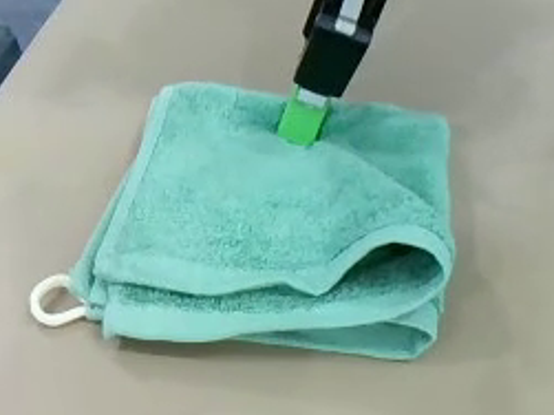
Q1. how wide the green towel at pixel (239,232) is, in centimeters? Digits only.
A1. 17

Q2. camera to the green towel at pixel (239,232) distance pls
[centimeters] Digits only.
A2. 39

